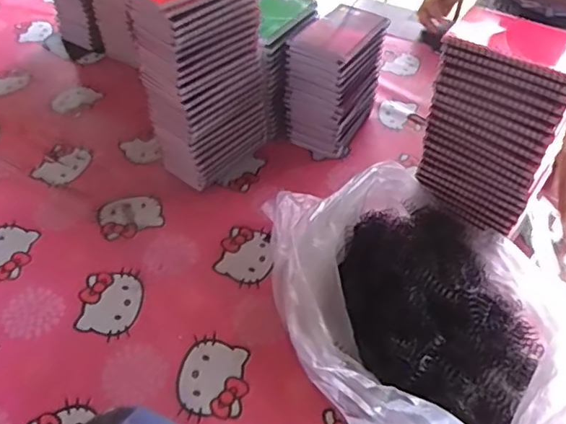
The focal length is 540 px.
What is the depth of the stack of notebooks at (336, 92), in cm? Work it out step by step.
Endpoints: (347, 5), (316, 159)
True span ~ 23.5 cm
Span in pixels = sqrt((347 - 316)**2 + (159 - 5)**2) = 157 px
Distance from the camera = focal length * true span / span in pixels = 540 * 23.5 / 157 = 80.8 cm
